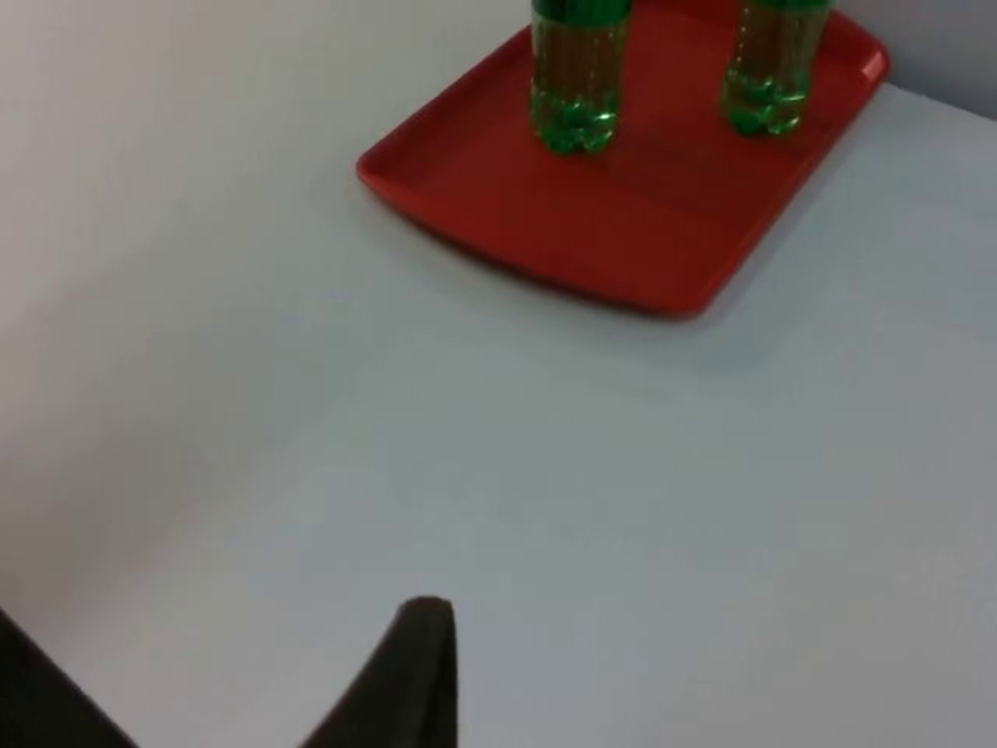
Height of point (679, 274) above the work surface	0.0 in
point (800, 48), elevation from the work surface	2.6 in
